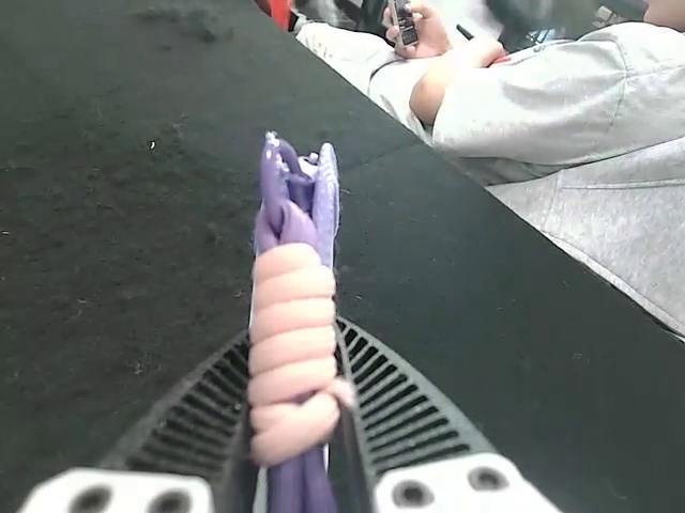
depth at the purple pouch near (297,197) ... 0.130 m
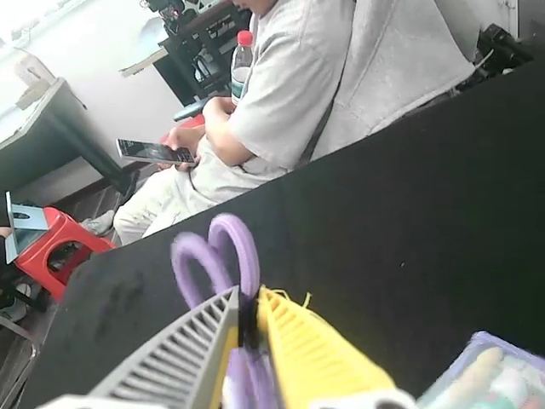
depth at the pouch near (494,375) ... 0.291 m
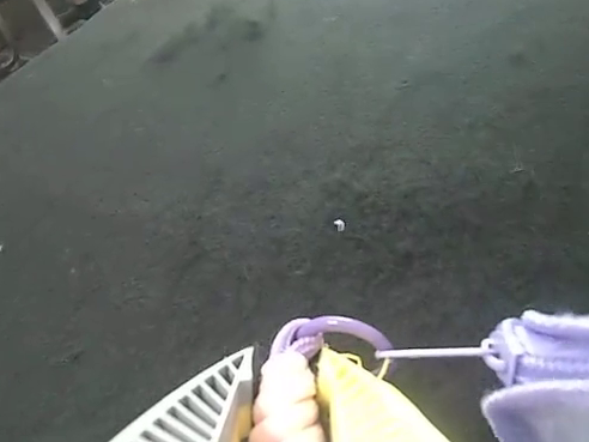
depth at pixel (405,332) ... 0.250 m
